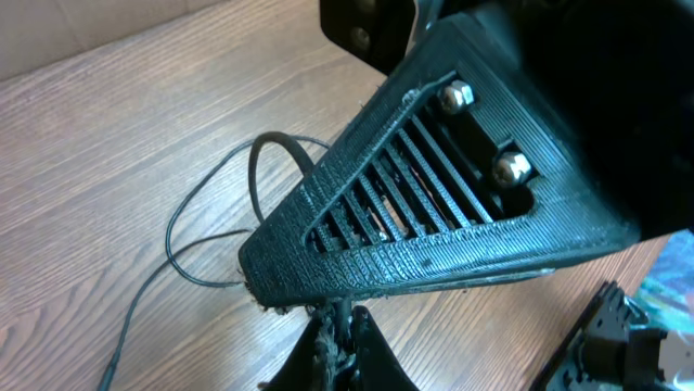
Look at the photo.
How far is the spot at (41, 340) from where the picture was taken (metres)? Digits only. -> 0.364
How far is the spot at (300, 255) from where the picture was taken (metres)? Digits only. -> 0.081
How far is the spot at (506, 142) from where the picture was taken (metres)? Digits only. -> 0.079
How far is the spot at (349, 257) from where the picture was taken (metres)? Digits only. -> 0.080
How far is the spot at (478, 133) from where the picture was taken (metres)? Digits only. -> 0.082
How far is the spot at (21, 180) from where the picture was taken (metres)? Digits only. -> 0.394
